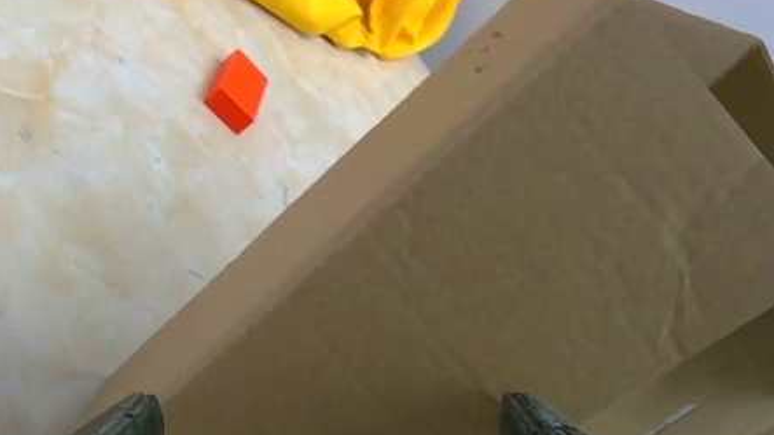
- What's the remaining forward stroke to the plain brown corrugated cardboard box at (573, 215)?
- 2.1 centimetres
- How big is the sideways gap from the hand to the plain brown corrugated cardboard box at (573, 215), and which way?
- right by 4.5 centimetres
